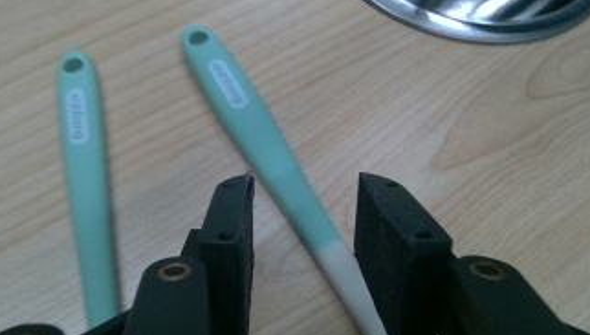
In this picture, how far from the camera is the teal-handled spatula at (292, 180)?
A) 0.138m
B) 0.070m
A
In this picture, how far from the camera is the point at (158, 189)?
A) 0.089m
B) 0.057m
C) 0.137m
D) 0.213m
C
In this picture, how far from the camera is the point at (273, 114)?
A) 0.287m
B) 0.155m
B
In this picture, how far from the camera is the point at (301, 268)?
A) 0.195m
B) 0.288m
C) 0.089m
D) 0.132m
D
